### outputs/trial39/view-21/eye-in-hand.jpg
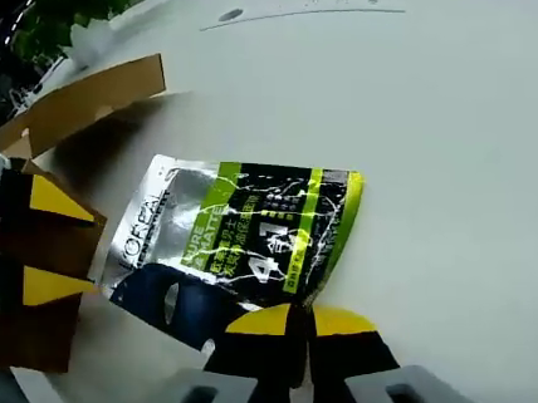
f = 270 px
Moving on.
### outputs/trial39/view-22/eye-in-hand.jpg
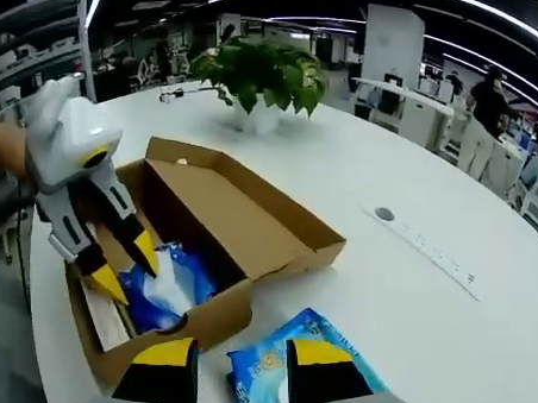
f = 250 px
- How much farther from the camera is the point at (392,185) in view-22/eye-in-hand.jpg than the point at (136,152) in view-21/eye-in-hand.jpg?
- 0.320 m
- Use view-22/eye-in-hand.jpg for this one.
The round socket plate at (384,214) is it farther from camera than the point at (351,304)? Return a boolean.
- true
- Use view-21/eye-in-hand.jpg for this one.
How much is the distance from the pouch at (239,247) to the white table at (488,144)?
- 0.175 m
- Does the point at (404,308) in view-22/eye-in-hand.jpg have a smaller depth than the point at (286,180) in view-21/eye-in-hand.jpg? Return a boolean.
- false
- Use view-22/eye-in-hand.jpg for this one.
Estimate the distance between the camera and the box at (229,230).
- 0.269 m
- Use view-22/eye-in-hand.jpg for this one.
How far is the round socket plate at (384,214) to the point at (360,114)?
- 3.663 m
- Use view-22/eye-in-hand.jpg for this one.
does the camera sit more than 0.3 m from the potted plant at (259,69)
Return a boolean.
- true
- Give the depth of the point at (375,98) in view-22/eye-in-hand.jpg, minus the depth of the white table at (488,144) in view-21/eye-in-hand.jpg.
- 3.833 m
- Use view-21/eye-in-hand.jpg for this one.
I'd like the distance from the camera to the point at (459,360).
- 0.086 m
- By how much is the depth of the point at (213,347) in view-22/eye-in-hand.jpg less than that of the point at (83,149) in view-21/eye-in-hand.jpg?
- 0.055 m
